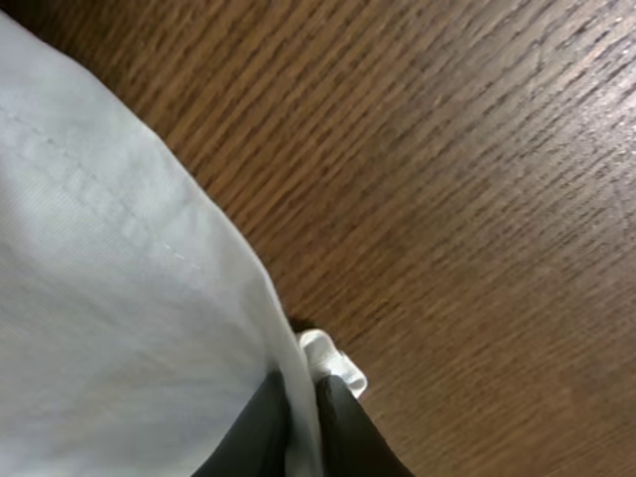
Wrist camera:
Is the spot at (630, 447) less than 7 inches away from where the picture was taken?
yes
Which is farther away in this picture, the spot at (212, 398) or the spot at (121, 121)? Tell me briefly.
The spot at (212, 398), by depth.
Tell me the distance between the camera and the spot at (350, 90). Tell me briefly.
2.8 inches.
